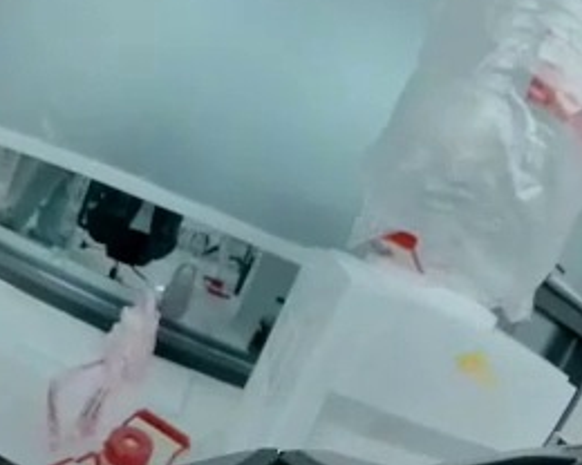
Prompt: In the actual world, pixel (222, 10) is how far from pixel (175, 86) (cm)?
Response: Roughly 25.8 centimeters

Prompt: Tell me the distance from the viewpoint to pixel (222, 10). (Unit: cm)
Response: Roughly 88.8 centimeters

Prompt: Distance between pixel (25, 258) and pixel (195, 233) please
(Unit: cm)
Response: Roughly 56.9 centimeters

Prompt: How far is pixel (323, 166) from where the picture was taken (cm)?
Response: Roughly 94.7 centimeters

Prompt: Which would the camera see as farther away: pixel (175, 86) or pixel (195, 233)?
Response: Pixel (195, 233)

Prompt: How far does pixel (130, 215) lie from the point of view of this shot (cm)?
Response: Roughly 100.2 centimeters

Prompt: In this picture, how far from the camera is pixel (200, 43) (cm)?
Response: Roughly 89.0 centimeters

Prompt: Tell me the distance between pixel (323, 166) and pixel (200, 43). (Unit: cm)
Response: Roughly 48.8 centimeters

